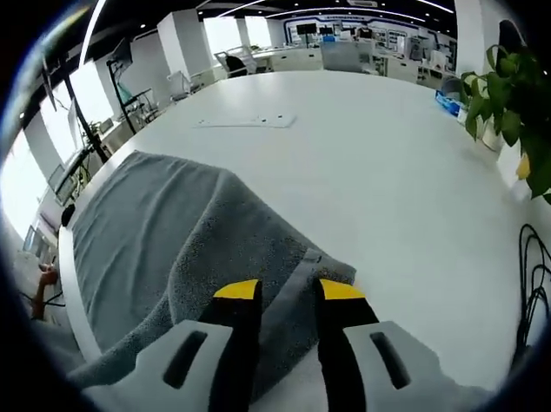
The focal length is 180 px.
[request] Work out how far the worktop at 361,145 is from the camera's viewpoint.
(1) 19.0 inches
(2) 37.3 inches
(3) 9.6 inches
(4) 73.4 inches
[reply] (3)
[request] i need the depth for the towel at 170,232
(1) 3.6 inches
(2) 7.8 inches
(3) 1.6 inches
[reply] (2)
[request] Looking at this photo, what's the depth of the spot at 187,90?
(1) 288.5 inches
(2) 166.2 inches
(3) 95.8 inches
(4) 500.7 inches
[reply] (3)
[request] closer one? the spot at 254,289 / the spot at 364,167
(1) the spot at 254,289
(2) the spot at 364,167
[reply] (1)
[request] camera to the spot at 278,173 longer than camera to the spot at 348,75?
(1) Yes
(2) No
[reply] (2)
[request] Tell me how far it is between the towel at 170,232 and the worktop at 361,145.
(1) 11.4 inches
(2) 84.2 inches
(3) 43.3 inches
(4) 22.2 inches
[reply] (1)
